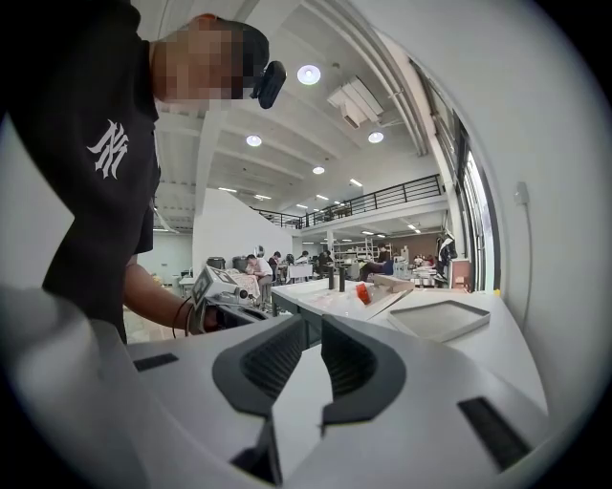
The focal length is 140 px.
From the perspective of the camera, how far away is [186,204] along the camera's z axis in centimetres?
324.3

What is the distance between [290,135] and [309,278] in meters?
5.033

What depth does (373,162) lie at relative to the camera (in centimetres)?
515.6

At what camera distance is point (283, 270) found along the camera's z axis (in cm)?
418.6

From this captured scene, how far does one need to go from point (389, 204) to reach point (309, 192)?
3.650 metres

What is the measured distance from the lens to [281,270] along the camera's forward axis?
4.151 meters

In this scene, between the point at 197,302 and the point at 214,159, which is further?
the point at 214,159

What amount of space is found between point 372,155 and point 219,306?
6.796m

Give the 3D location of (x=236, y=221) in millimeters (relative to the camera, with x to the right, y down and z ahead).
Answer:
(-2471, -779, 4750)

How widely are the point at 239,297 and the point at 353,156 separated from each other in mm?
6889

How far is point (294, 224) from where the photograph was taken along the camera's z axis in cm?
771.7

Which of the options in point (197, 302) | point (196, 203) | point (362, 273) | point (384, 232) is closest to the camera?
point (197, 302)

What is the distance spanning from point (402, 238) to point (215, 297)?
306.99 inches

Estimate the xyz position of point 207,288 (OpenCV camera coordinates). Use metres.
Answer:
(-0.177, 0.081, 0.220)

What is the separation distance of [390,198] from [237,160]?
6.202 metres

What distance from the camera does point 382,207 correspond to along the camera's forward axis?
16.281ft

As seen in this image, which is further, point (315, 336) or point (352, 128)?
point (352, 128)

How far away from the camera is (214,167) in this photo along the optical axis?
5.052 meters

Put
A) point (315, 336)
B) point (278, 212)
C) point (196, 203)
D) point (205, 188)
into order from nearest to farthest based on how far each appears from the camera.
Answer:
1. point (315, 336)
2. point (205, 188)
3. point (196, 203)
4. point (278, 212)

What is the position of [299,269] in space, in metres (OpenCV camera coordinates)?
(-0.207, 0.768, 4.098)

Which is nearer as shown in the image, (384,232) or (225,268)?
(225,268)

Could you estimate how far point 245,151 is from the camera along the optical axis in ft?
15.666

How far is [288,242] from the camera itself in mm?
6230
